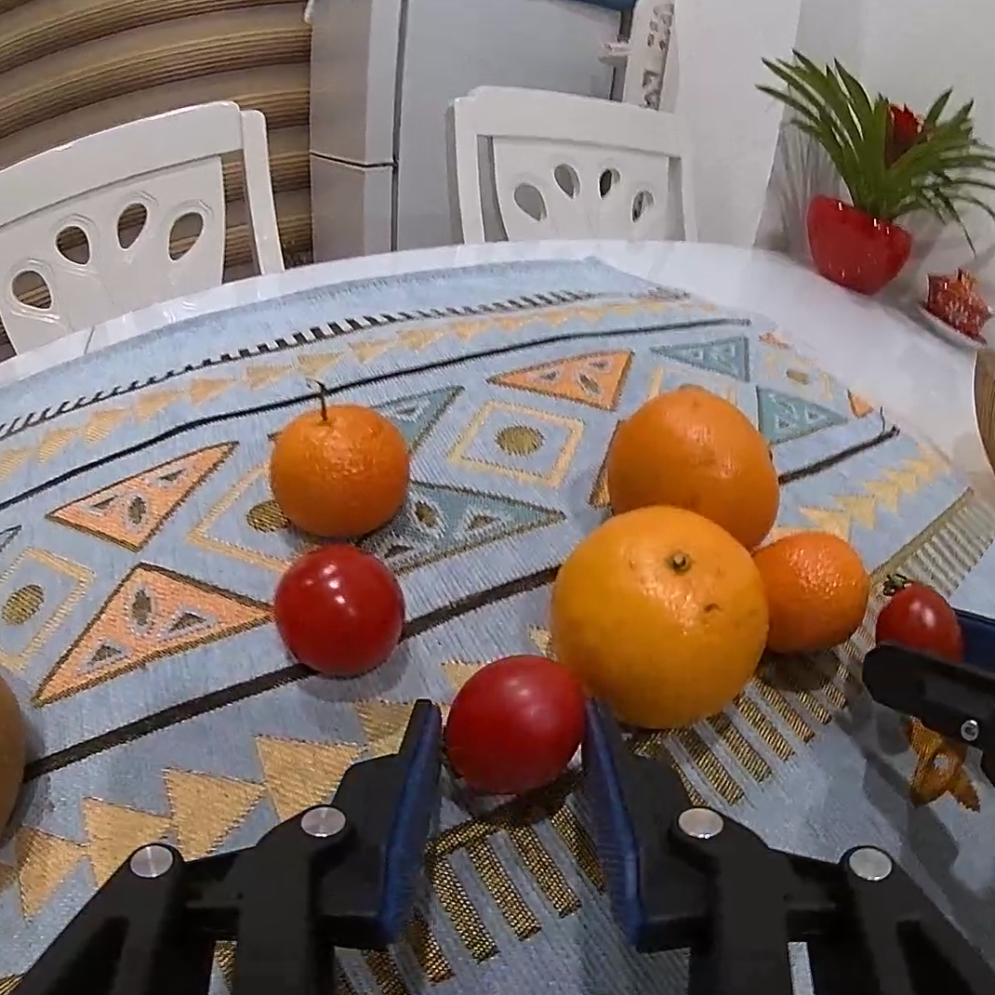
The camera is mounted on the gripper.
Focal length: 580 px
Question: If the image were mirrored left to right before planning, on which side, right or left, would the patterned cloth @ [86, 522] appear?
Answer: right

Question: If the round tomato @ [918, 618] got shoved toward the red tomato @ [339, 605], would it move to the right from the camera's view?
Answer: no

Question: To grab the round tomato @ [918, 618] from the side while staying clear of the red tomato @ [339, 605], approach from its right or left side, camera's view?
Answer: right

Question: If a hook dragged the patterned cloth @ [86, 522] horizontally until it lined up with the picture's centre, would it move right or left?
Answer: right

